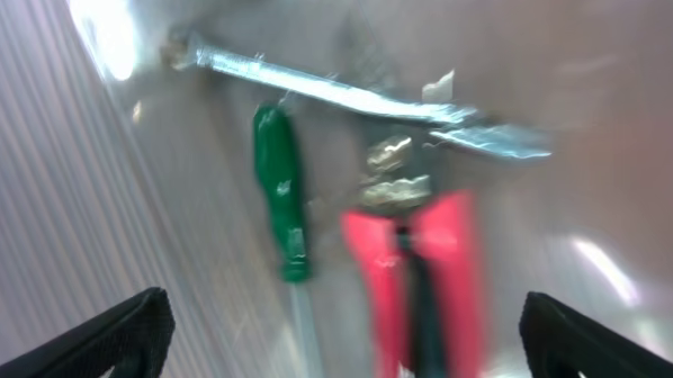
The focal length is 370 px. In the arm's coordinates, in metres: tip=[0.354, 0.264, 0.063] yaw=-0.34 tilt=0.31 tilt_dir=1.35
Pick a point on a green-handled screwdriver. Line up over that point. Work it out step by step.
Green-handled screwdriver: pixel (277, 163)
Spot straight below the gripper: (350, 244)
Gap right in the picture ~ -0.031 m
Gap up in the picture ~ 0.031 m
Picture right, in the arm's axes = (cos(yaw), sin(yaw)) = (cos(-0.34), sin(-0.34)) = (0.943, -0.333)
Picture up, in the arm's axes = (-sin(yaw), cos(yaw)) = (0.333, 0.943)
Move = gap right * picture right + gap up * picture up = -0.031 * (0.943, -0.333) + 0.031 * (0.333, 0.943) = (-0.019, 0.040) m
Goal = tip + move = (0.354, 0.264) + (-0.019, 0.040) = (0.335, 0.304) m
Distance to move = sqrt((-0.019)**2 + 0.040**2) = 0.044 m
Lined up before the move (within 0.02 m)? 0.044 >= 0.02, so no
